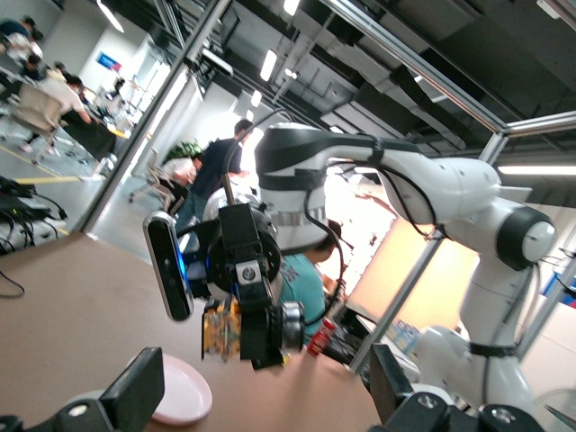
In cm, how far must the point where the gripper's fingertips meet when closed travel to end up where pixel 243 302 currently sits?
15.6

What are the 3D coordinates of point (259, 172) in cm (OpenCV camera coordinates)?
(-4.3, -6.6, 48.3)

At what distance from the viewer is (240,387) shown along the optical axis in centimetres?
87.9

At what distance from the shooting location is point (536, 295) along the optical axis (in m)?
0.680

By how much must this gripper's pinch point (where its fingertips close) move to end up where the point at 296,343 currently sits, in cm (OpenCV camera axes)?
(1.6, 5.0, 15.3)

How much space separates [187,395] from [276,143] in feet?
1.869

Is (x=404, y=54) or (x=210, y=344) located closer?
(x=210, y=344)

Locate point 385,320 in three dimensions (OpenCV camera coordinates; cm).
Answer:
(41.6, 44.3, 152.7)

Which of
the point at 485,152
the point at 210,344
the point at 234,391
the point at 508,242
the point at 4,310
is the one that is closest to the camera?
the point at 210,344

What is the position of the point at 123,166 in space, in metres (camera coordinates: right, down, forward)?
(-0.579, -0.187, 1.203)

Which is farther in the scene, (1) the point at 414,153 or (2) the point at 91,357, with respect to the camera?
(2) the point at 91,357

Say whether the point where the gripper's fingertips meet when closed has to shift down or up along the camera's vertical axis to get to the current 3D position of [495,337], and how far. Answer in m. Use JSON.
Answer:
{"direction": "down", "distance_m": 0.157}

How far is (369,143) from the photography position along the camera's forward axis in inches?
19.85

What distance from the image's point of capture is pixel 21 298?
0.729 m

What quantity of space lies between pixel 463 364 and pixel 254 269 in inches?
23.97

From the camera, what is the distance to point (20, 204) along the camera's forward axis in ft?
3.475

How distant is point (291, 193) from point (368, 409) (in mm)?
1034

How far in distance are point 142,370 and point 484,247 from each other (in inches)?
24.42

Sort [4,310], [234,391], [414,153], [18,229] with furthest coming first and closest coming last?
[18,229]
[234,391]
[4,310]
[414,153]

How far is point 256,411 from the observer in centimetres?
82.1

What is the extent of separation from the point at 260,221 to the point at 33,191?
121.1cm

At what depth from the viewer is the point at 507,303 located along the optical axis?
24.78 inches

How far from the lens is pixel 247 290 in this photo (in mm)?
320

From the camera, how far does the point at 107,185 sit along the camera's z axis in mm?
1209

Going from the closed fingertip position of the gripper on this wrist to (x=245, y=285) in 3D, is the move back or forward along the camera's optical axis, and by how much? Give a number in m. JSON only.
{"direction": "forward", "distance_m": 0.157}

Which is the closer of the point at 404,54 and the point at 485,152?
the point at 404,54

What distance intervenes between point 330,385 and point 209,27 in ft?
4.237
